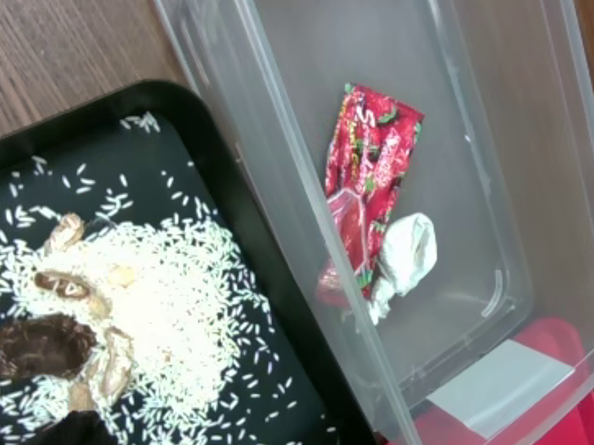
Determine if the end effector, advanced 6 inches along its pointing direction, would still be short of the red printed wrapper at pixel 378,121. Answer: yes
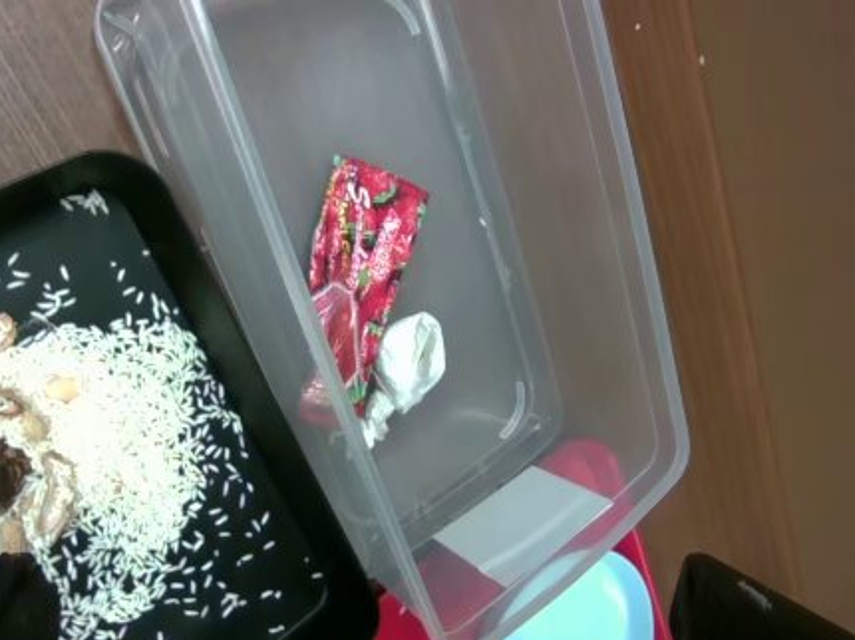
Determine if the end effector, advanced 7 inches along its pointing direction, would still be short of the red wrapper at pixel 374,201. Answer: yes
